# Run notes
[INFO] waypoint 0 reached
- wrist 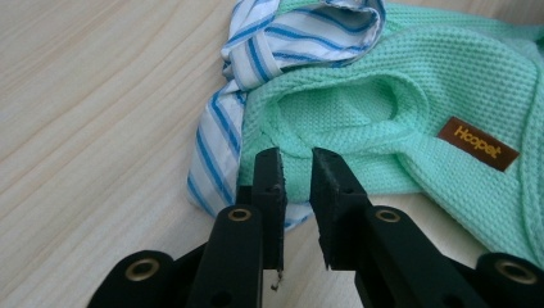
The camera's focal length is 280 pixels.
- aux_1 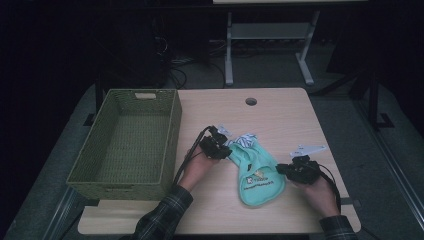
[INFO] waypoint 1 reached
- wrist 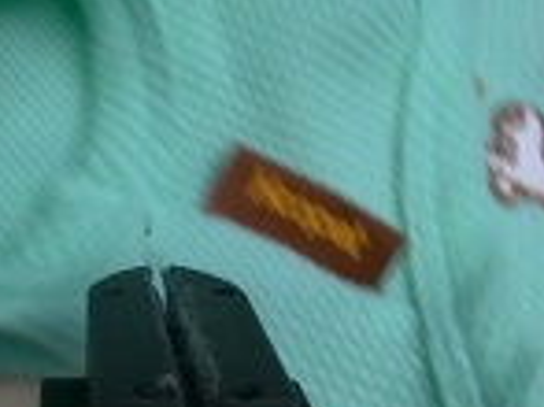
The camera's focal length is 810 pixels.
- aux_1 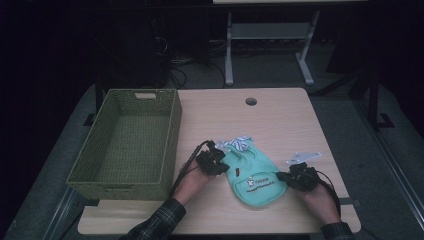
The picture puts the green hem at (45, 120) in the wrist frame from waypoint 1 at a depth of 12.5cm.
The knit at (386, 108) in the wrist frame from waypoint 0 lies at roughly 13.3cm from the camera.
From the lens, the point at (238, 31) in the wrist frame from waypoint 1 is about 13.1cm away.
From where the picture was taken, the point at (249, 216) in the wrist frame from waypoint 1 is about 12.2cm away.
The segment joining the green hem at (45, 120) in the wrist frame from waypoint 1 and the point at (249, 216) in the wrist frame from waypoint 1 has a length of 3.6cm.
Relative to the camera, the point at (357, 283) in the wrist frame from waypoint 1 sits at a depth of 12.3cm.
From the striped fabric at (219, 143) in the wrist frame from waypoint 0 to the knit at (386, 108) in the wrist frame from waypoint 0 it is 8.1cm.
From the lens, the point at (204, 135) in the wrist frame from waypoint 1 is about 12.5cm away.
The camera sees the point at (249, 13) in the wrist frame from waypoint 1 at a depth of 13.2cm.
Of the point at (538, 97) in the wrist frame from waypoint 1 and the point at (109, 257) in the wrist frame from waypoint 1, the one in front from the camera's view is the point at (109, 257) in the wrist frame from waypoint 1.
